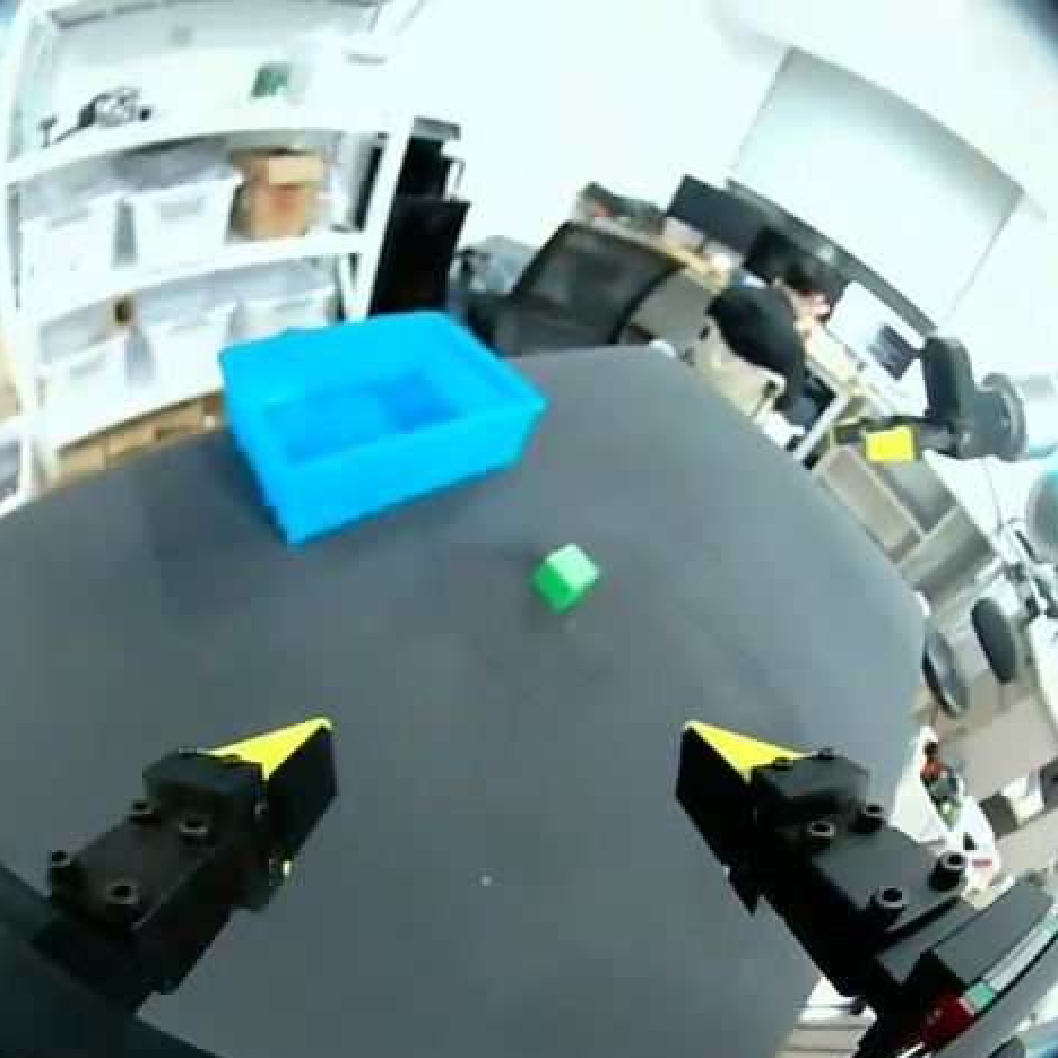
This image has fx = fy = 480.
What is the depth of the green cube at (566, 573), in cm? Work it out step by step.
Physical size: about 4.3 cm
Opposite edges: (543, 597), (585, 556)
Apparent size = sqrt((585 - 543)^2 + (597 - 556)^2) = 59 px
Distance = focal length * physical size / apparent size = 480 * 4.3 / 59 = 35.0 cm
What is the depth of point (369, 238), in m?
1.199
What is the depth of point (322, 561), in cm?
30.7
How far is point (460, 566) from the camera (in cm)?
34.3
